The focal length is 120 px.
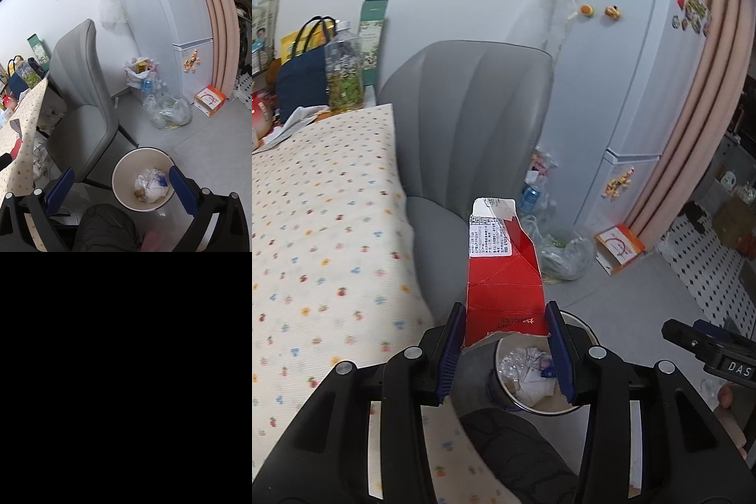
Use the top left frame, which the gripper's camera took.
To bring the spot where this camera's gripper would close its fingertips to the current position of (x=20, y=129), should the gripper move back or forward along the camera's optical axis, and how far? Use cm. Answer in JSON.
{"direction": "forward", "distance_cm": 12.5}

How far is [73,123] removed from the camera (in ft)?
2.150

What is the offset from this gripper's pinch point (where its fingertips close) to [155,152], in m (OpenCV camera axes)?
(0.119, 0.060, 0.318)

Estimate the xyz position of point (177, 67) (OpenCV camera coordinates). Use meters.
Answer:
(0.352, -0.404, 0.695)

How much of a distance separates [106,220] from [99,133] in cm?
37.6

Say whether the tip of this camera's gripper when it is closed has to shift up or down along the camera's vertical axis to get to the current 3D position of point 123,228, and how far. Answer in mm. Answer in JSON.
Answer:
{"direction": "down", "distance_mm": 248}

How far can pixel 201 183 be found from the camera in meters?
0.605

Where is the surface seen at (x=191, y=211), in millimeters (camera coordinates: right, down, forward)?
(47, 59, 58)

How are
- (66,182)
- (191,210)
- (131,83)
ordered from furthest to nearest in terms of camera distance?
(131,83), (66,182), (191,210)

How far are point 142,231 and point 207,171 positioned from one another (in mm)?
591

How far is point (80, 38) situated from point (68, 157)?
530mm

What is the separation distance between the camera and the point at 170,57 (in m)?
0.675

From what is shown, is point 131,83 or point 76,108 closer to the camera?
point 76,108

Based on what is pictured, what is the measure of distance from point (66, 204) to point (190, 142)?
118.2 cm

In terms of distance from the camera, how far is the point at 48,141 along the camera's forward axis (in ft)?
2.155

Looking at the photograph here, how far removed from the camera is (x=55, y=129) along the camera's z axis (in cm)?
69.5

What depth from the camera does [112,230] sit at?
0.227 metres

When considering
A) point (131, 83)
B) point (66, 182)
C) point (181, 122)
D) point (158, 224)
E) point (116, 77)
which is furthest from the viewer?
point (116, 77)

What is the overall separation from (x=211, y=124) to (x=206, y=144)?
0.203 meters

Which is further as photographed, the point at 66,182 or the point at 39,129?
the point at 39,129

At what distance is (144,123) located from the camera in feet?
3.379

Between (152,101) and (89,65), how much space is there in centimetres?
57.7

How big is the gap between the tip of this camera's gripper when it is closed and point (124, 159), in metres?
0.341

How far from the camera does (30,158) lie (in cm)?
21.3

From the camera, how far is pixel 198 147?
0.750 m

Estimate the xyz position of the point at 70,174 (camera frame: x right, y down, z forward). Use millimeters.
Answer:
(-51, 44, 95)

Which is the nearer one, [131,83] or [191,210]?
[191,210]
